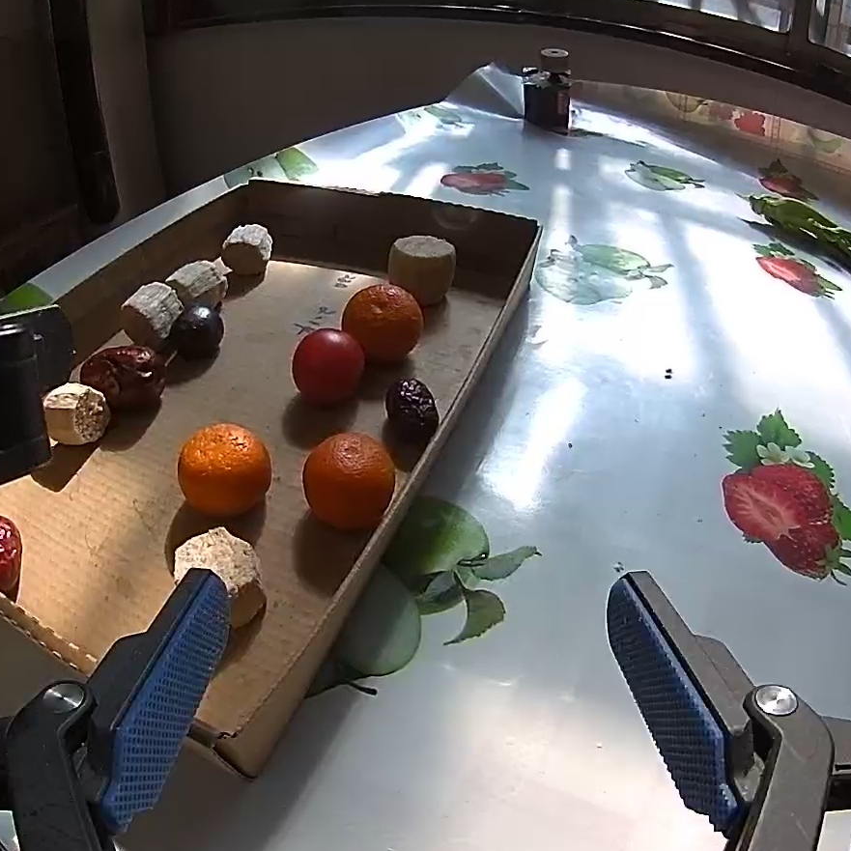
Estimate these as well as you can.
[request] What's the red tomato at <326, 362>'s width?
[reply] Just about 3 cm.
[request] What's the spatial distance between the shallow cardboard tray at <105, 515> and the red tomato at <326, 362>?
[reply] Roughly 11 cm.
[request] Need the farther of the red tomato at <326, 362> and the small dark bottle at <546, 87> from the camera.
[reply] The small dark bottle sits farther back.
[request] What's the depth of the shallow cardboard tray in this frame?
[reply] About 20 cm.
